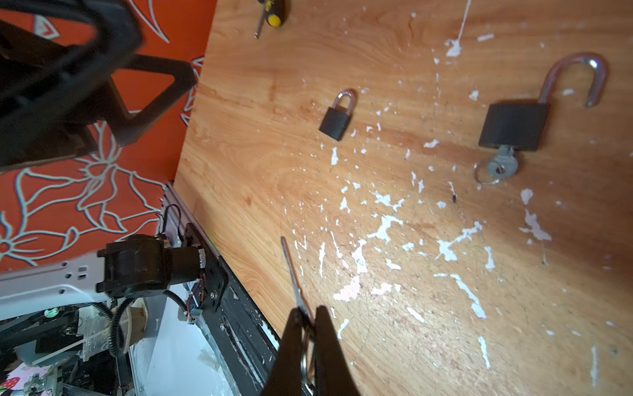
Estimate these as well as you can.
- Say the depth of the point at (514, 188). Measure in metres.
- Around 0.157 metres.
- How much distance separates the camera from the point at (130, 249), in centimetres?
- Estimated at 34.5 centimetres.
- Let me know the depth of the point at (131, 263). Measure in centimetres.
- 33.7 centimetres or so.
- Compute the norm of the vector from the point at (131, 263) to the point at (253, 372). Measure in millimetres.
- 237 millimetres
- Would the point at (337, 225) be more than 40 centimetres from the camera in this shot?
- nope
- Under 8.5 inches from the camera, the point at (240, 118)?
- nope
